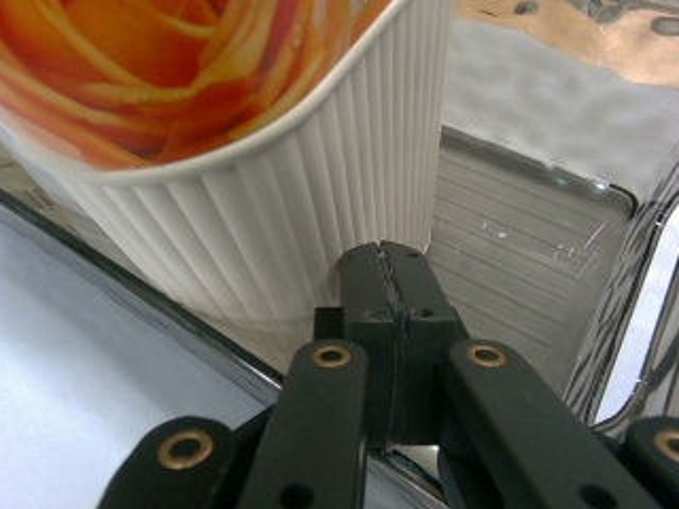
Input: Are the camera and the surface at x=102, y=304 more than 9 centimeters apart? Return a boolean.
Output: True
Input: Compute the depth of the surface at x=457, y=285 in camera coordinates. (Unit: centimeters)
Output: 17.9 centimeters.
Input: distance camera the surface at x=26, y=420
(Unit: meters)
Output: 0.163 meters.
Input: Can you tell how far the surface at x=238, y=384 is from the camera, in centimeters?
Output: 15.8 centimeters.
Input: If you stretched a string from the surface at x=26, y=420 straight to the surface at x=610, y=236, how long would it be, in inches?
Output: 9.1 inches.
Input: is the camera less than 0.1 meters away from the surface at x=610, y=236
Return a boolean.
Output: False
